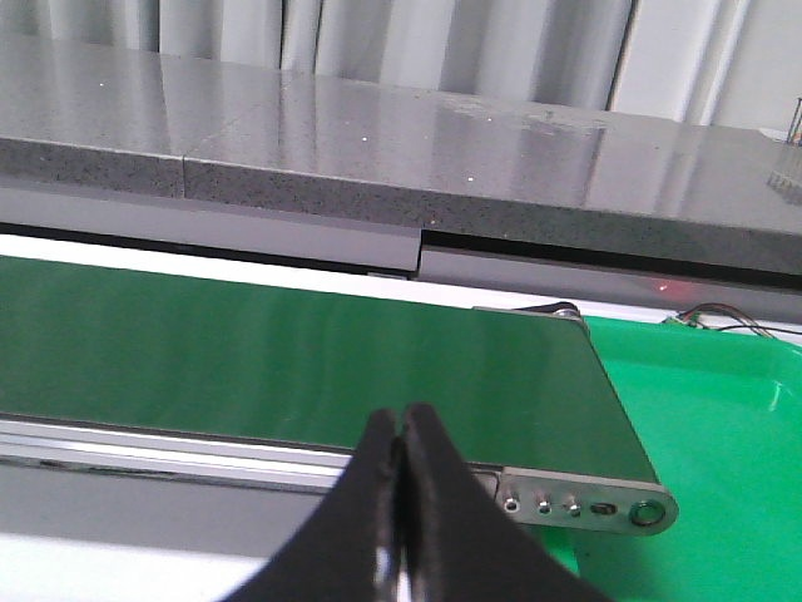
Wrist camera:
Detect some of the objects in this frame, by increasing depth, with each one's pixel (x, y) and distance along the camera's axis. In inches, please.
green metal panel: [82, 343], 12.9 in
green metal panel: [718, 415], 18.3 in

